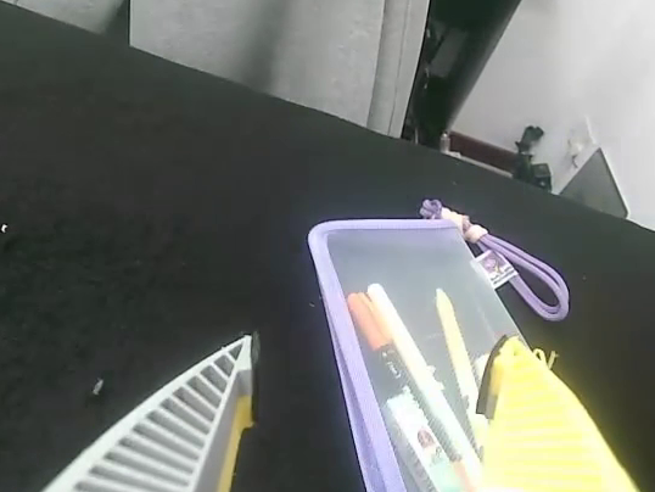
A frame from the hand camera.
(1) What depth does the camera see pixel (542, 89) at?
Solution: 119.7 cm
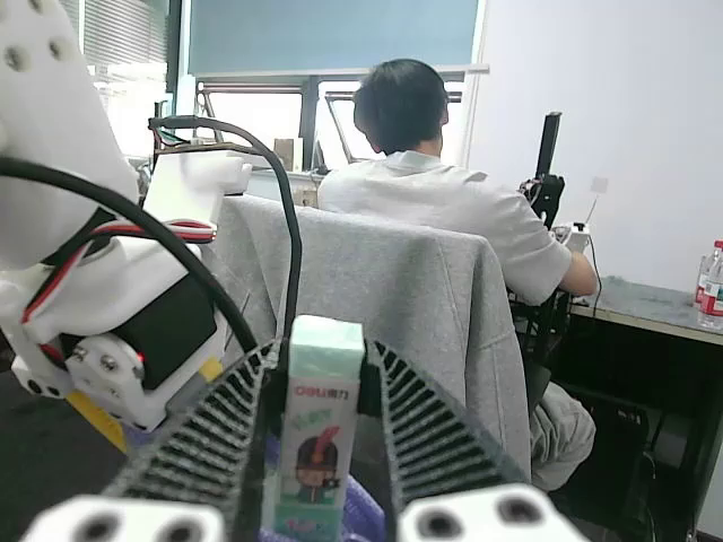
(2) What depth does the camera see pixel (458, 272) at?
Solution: 63.1 cm
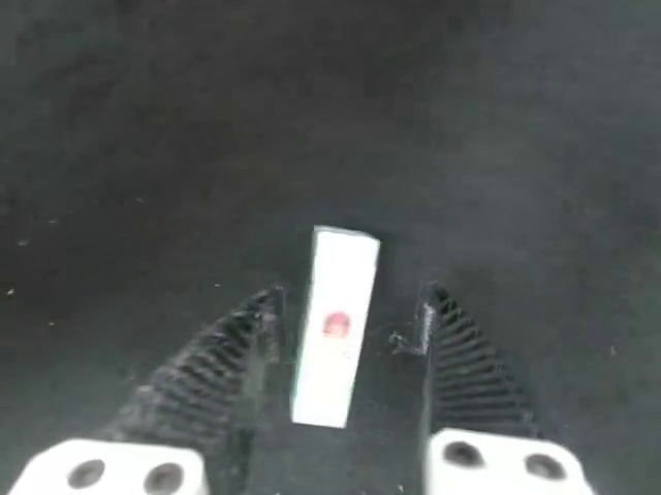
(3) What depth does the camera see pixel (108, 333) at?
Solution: 15.8 cm
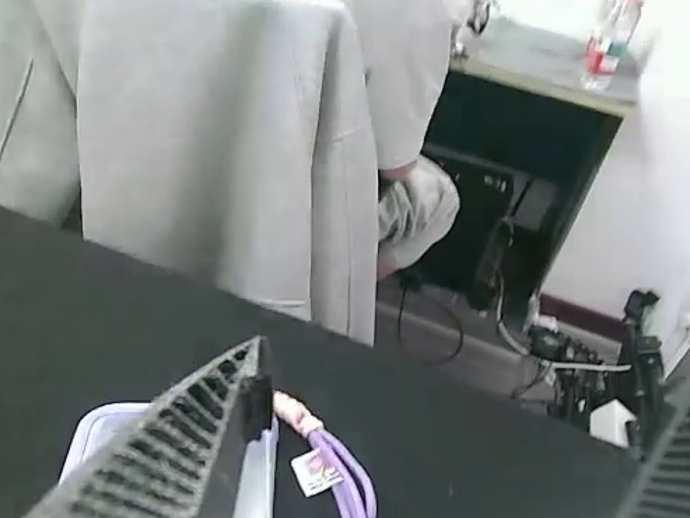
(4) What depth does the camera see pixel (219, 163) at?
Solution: 63.4 cm
